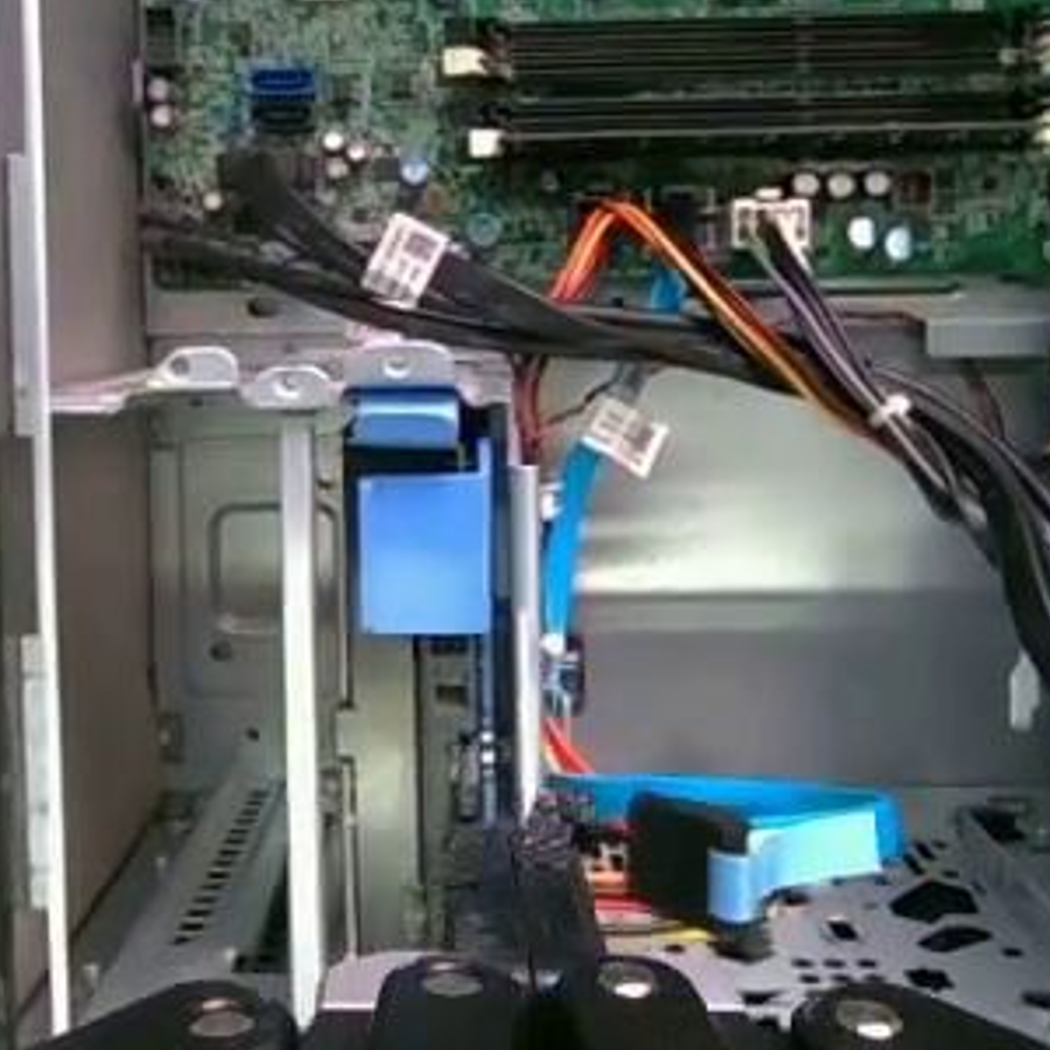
Measured across, the blue bracket seen at <421, 502> comes to 23 millimeters.
The true length of the blue bracket seen at <421, 502>, not its pixel size, is 40 millimeters.
